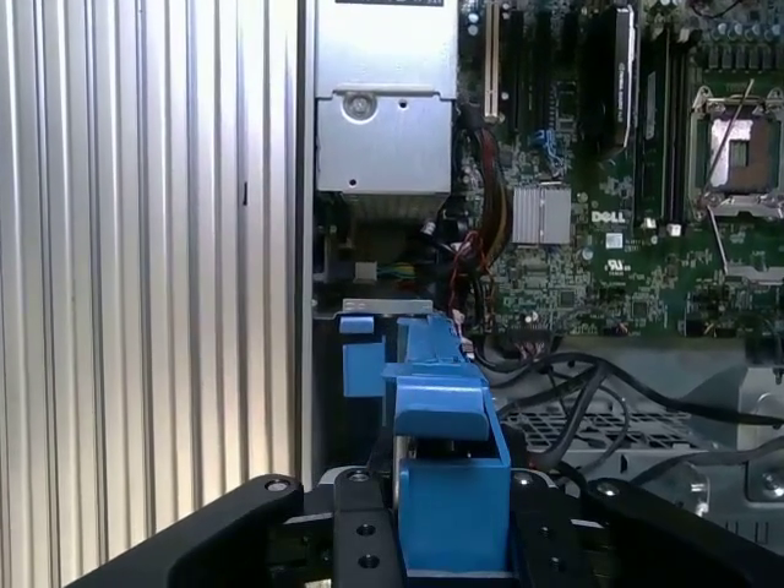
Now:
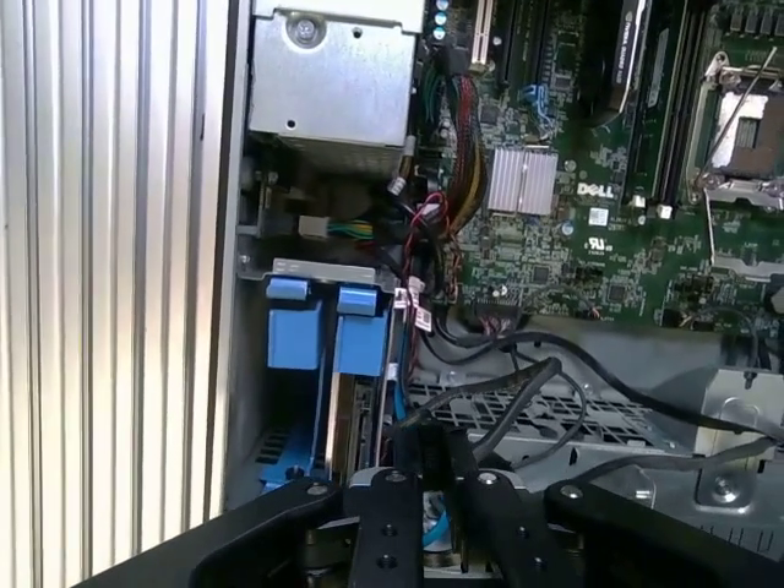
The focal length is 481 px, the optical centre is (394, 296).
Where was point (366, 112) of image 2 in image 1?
[416, 167]
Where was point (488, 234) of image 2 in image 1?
[514, 266]
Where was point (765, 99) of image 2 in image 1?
[750, 123]
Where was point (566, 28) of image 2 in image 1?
[564, 79]
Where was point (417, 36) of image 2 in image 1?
[452, 101]
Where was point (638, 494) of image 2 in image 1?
[693, 487]
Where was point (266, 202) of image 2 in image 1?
[328, 252]
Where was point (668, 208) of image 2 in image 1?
[677, 227]
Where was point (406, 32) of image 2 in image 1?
[443, 99]
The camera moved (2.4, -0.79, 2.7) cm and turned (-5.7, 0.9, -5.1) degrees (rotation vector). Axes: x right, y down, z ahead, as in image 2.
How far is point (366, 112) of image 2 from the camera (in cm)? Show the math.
Match in image 1: (416, 167)
Lens distortion: small
Corrected for the turn = (416, 167) rotated by (5.7, -0.9, 5.1) degrees = (423, 117)
Parallax in x = 423 - 366 = 57 px
Pixels from centre = 423 - 394 = 29 px
Depth = (focal length * move right - pixels from centre * move ahead) / parallax = (481 * 2.4 - 29 * 2.7) / 57 = (1154.4 - 78.3) / 57 = 1076.1 / 57 = 18.9 cm
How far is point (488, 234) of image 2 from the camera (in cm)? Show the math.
Match in image 1: (514, 266)
Lens distortion: small
Corrected for the turn = (514, 266) rotated by (5.7, -0.9, 5.1) degrees = (512, 228)
Parallax in x = 512 - 488 = 24 px
Pixels from centre = 512 - 394 = 118 px
Depth = (focal length * move right - pixels from centre * move ahead) / parallax = (481 * 2.4 - 118 * 2.7) / 24 = (1154.4 - 318.6) / 24 = 835.8 / 24 = 34.8 cm
